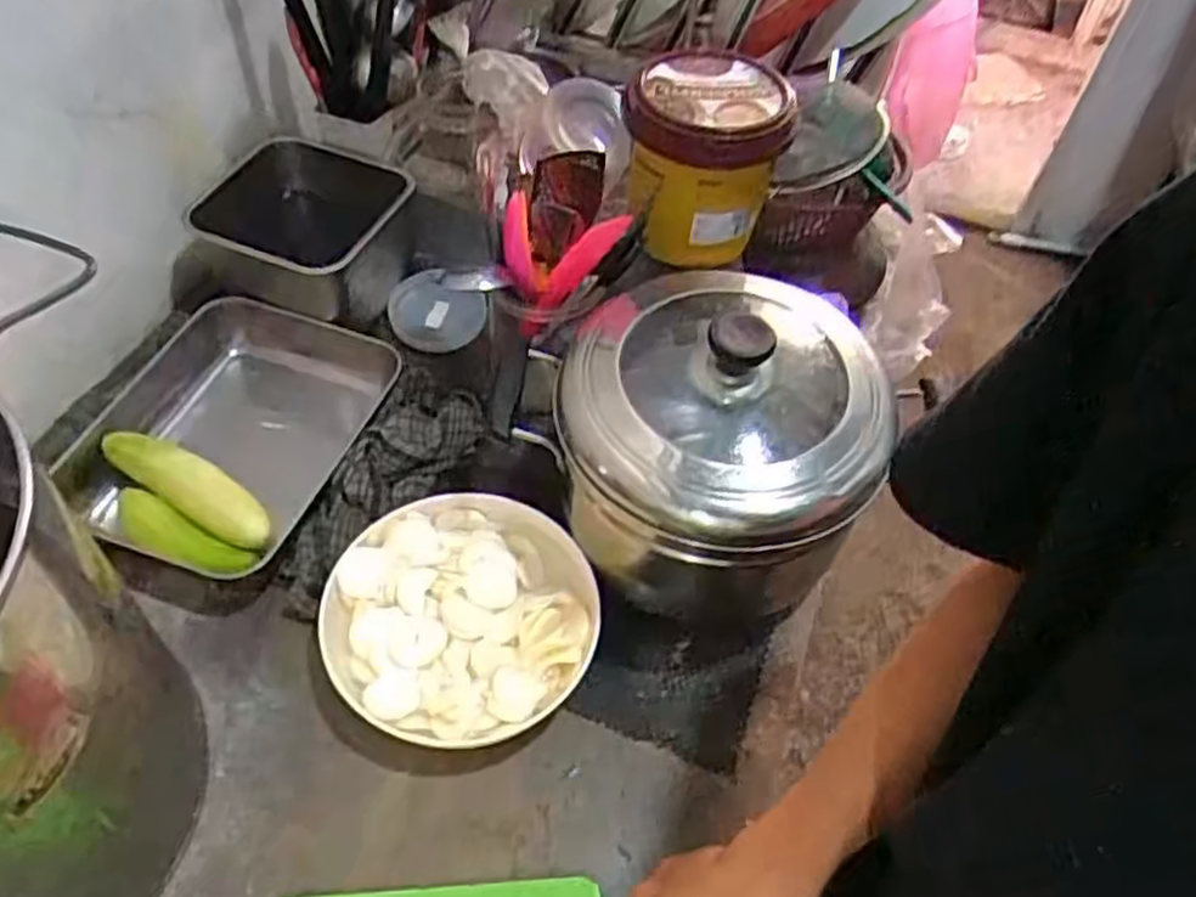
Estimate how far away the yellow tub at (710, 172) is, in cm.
69.6
